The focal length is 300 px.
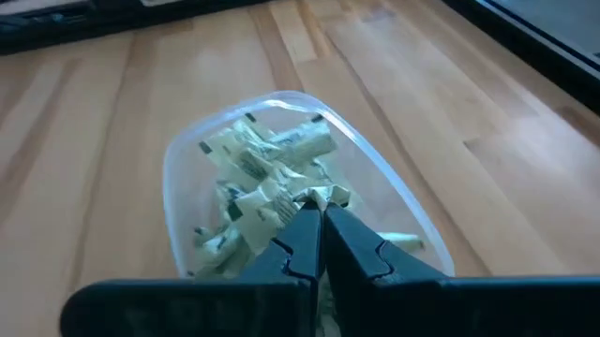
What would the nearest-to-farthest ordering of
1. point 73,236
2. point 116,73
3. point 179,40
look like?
1. point 73,236
2. point 116,73
3. point 179,40

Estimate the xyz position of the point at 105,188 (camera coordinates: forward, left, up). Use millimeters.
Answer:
(211, 134, -15)

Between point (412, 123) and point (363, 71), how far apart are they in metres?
0.075

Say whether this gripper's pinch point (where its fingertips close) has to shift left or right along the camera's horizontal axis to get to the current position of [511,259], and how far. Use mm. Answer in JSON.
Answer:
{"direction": "right", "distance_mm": 97}

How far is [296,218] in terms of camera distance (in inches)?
3.55

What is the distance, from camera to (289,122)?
0.569ft

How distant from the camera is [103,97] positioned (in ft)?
0.932

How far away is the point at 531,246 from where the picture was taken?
0.509ft

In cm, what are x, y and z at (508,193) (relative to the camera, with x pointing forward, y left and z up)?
(17.6, -12.3, -1.5)

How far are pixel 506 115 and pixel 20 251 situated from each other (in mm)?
332

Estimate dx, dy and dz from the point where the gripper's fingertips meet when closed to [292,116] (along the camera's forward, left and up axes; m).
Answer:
(0.066, 0.014, 0.048)

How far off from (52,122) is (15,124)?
37 millimetres

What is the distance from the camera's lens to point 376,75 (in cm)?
26.2

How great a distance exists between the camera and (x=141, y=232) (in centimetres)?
18.5

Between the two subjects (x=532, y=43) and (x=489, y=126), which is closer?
(x=489, y=126)

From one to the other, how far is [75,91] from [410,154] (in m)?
0.314

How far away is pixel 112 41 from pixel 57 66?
64 millimetres

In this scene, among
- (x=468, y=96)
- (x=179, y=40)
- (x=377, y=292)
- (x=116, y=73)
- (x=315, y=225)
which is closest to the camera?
(x=377, y=292)

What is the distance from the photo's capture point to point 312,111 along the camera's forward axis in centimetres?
17.5

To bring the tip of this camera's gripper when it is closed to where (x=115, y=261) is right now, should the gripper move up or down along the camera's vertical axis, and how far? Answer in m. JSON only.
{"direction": "down", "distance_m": 0.036}

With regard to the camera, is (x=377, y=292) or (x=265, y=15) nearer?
(x=377, y=292)

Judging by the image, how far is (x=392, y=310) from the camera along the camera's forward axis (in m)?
0.053

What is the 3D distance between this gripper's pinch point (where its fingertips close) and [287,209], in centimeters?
1.7

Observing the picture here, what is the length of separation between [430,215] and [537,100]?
13.6 cm

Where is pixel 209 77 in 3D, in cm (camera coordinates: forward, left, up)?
(28.8, 8.3, 8.5)

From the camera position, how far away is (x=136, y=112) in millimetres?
264
